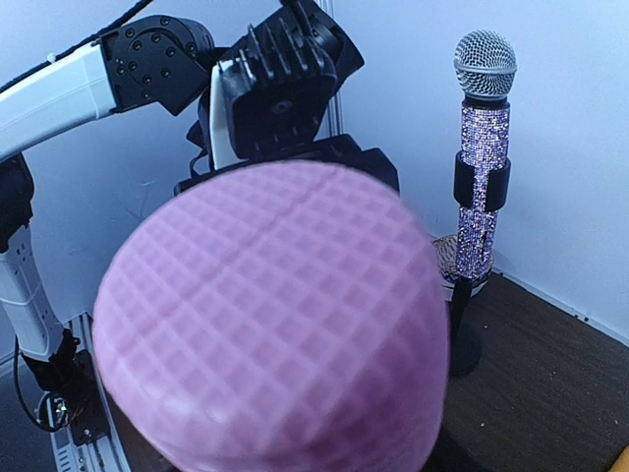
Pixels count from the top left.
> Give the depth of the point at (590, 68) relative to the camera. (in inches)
Approximately 13 inches.
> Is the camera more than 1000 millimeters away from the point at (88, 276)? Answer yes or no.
no
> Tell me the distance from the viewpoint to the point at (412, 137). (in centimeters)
Approximately 67 centimeters.
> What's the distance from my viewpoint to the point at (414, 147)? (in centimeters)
68 centimeters, roughly.
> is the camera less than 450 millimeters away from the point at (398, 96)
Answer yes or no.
no
